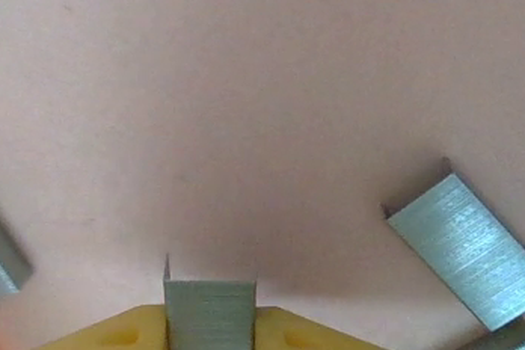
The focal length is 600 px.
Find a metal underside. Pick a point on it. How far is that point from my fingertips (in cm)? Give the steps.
Where the fingertips would meet: pixel (213, 335), depth ≈ 9.4 cm
Metal underside: pixel (447, 225), depth ≈ 8.8 cm
Forward = object depth − fingertip depth = 8.8 − 9.4 = -0.6 cm
Right of the fingertips ≈ 3.5 cm
Down from the fingertips ≈ -1.8 cm
Distance = √(forward² + right² + down²) = √((-0.6)² + 3.5² + (-1.8)²) = 4.0 cm
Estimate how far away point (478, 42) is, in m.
0.084
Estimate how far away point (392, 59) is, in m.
0.086
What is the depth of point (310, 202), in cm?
9.6
